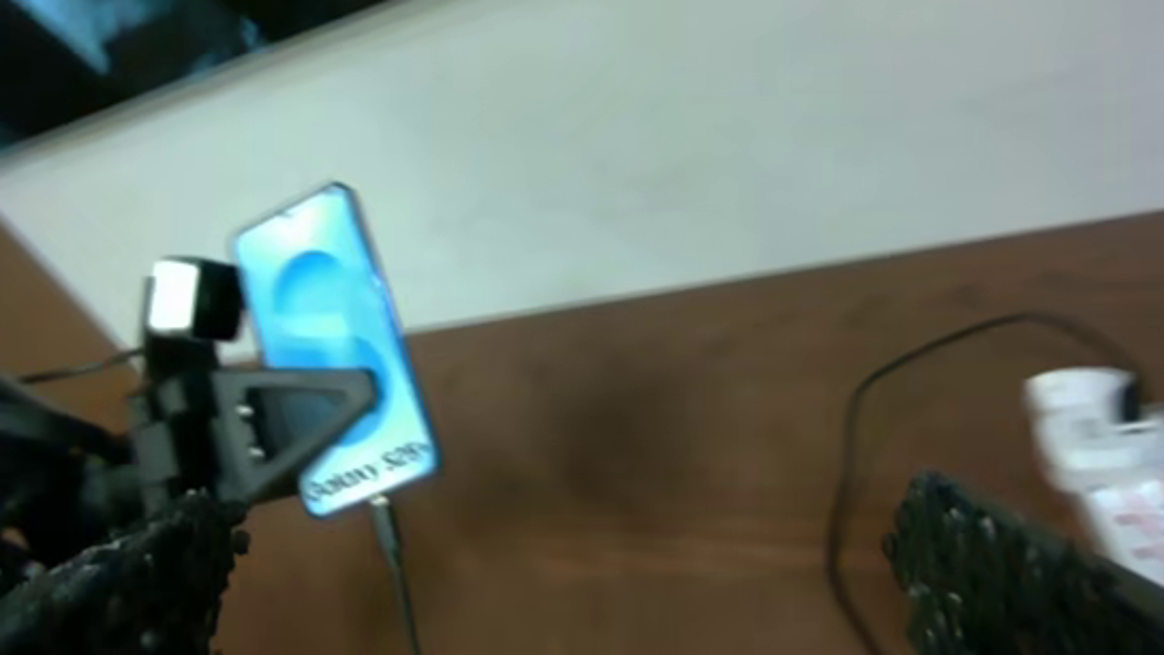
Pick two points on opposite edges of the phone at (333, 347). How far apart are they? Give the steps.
True span: about 6.8 cm
Opposite edges: (272, 367), (399, 327)
Span in pixels = sqrt((399 - 272)^2 + (367 - 327)^2) = 133 px
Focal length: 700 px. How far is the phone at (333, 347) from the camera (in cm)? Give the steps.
Distance from the camera = focal length * true span / span in pixels = 700 * 6.8 / 133 = 35.8 cm
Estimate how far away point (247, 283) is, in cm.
35.8
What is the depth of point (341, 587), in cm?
64.3
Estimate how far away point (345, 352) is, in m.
0.336
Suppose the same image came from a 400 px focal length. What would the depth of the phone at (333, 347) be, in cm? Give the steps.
Distance from the camera = focal length * true span / span in pixels = 400 * 6.8 / 133 = 20.5 cm
